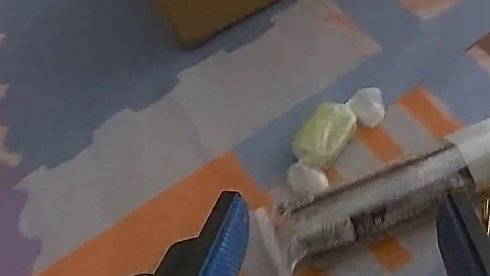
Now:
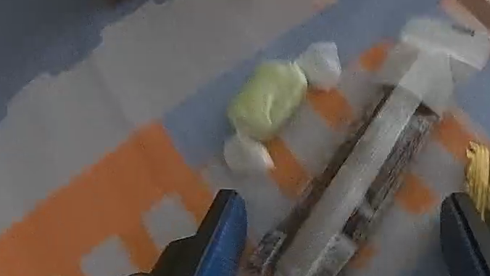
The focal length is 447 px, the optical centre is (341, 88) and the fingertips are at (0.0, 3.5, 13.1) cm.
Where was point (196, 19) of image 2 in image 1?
[263, 66]
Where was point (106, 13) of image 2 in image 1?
[182, 59]
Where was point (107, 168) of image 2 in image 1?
[187, 189]
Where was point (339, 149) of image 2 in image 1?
[377, 172]
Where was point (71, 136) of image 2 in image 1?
[154, 162]
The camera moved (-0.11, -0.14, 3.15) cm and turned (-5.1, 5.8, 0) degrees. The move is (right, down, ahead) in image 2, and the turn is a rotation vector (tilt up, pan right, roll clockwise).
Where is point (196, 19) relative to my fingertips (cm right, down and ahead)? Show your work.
Same point in image 1: (263, 66)
Lens distortion: too large to triangulate
Depth ≈ 16.0 cm
Right of the camera ≈ -5.4 cm
Down from the camera ≈ -2.6 cm
Offset = (right, down, depth) − fingertips = (-5.4, -2.6, 16.0) − (0.0, 3.5, 13.1) = (-5.4, -6.1, 2.9) cm
Would closing now pinch that exact spot? no
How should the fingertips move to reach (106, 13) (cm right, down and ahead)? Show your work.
Same point in image 1: (182, 59)
Lens distortion: too large to triangulate
Depth ≈ 16.3 cm
Right of the camera ≈ -9.7 cm
Down from the camera ≈ -3.1 cm
Offset = (right, down, depth) − fingertips = (-9.7, -3.1, 16.3) − (0.0, 3.5, 13.1) = (-9.7, -6.6, 3.2) cm
Would closing now pinch that exact spot? no
